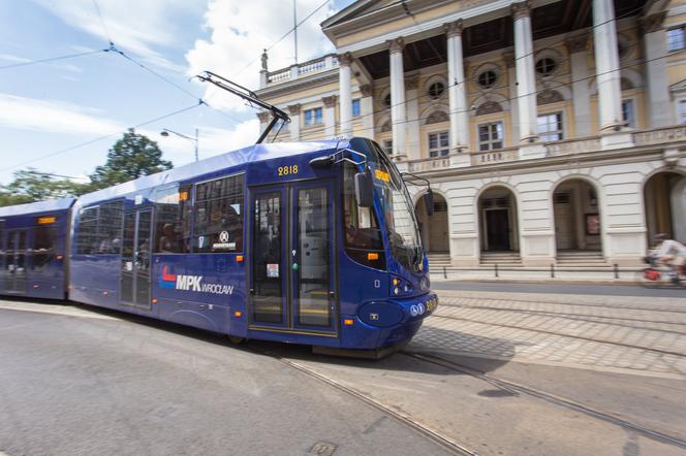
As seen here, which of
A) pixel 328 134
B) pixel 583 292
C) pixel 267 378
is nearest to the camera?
pixel 267 378

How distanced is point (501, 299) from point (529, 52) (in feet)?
52.7

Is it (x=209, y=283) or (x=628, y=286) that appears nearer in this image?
(x=209, y=283)

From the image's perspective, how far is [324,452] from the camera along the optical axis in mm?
2842

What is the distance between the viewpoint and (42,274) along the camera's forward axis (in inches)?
423

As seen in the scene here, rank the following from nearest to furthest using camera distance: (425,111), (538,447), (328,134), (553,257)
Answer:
(538,447), (553,257), (425,111), (328,134)

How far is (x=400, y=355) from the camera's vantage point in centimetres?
536

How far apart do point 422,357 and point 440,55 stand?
25.1 metres

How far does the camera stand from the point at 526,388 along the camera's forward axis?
412 cm

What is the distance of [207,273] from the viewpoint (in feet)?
19.7

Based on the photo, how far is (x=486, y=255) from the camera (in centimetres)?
2108

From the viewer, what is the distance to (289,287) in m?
5.07

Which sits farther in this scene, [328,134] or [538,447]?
[328,134]

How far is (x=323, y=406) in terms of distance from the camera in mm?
3676

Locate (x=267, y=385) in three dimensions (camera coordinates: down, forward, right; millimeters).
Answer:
(1891, 4254, -911)

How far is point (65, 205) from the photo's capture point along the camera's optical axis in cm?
1027

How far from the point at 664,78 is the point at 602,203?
28.3ft

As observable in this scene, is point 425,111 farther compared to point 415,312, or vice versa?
point 425,111

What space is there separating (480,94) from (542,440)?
24.9m

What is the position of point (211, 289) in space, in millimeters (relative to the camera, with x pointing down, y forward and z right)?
(1028, 5930, -2204)

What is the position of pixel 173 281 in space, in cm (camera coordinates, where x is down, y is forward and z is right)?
(99, 660, -317)

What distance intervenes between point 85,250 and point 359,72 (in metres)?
22.7

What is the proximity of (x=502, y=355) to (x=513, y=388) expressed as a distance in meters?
1.31
